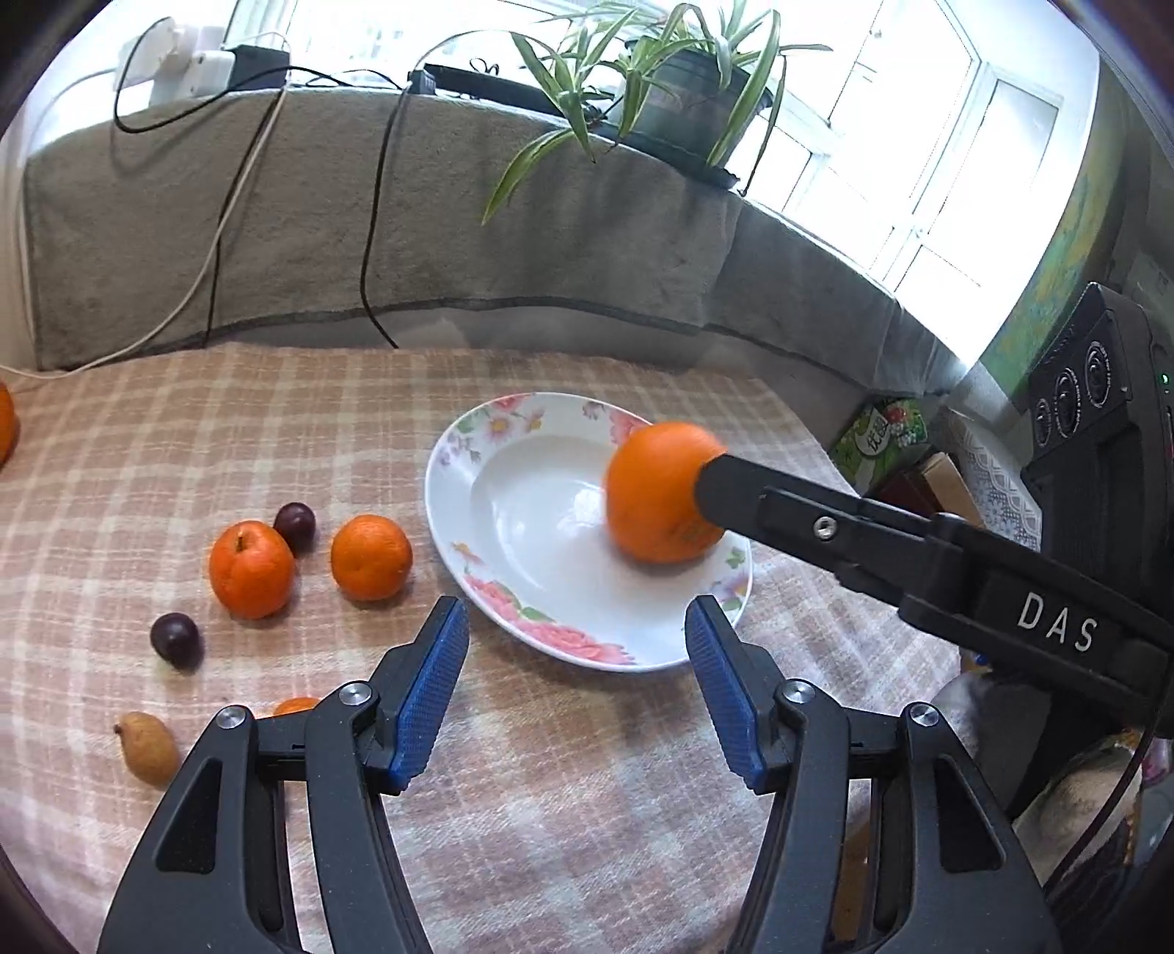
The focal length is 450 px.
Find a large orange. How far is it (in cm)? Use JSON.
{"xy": [654, 521], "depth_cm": 20.2}
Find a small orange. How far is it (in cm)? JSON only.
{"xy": [368, 551], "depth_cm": 17.1}
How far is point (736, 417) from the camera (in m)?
0.426
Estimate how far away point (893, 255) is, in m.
1.421
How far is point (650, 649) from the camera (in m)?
0.185
